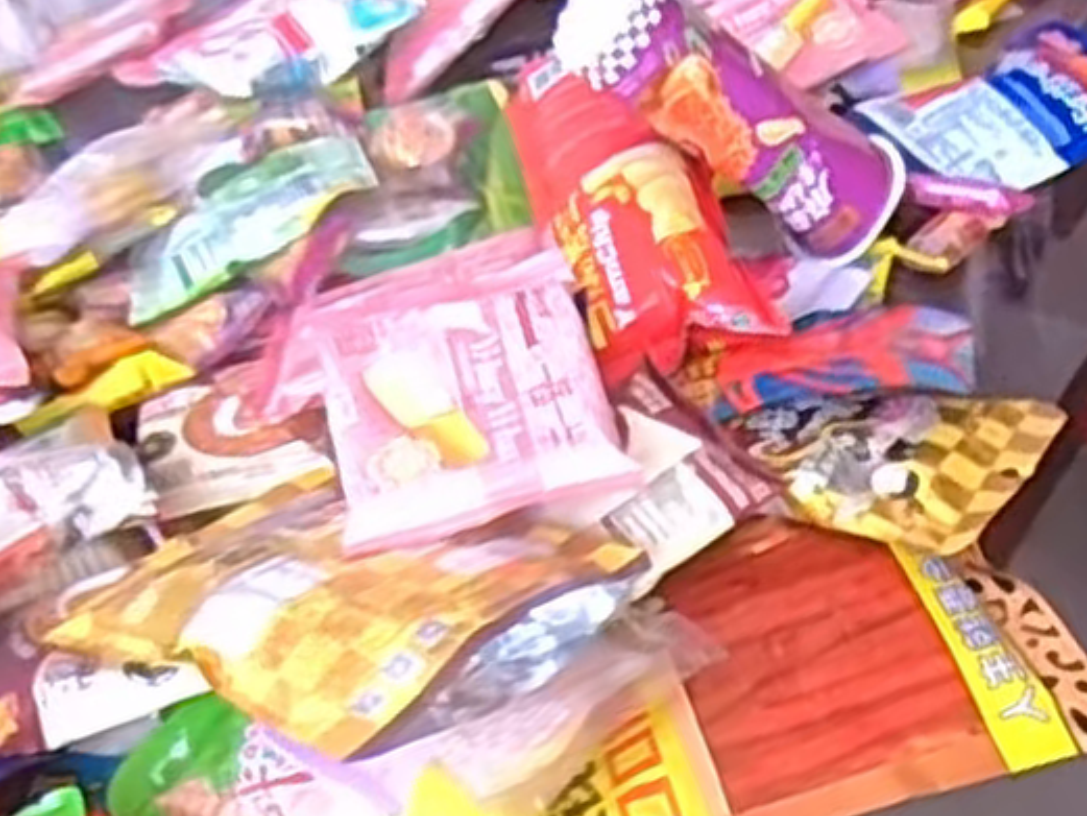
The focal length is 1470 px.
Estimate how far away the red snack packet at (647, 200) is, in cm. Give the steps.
Edges: (540, 56), (679, 364)
Physical size ≈ 15.2 cm
Size in the image = sqrt((679 - 540)^2 + (364 - 56)^2) = 338 px
Distance = focal length * physical size / size in the image = 1470 * 15.2 / 338 = 66.1 cm
